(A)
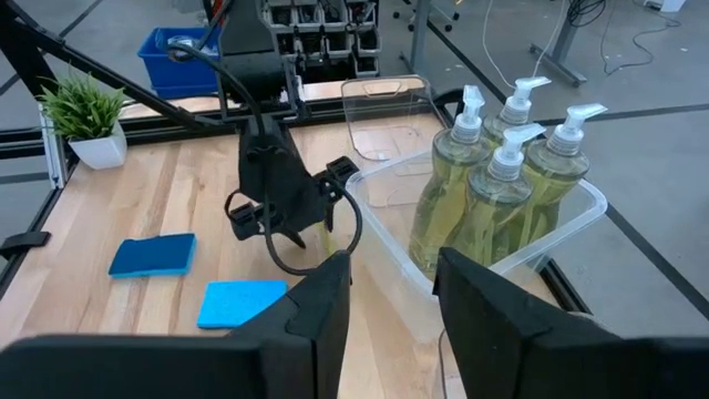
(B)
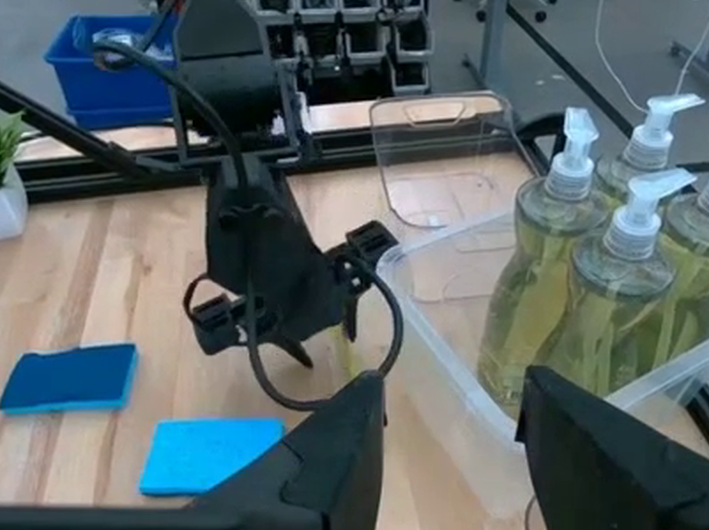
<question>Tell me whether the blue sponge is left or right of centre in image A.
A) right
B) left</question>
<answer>B</answer>
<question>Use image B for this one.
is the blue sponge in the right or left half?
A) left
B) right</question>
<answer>A</answer>
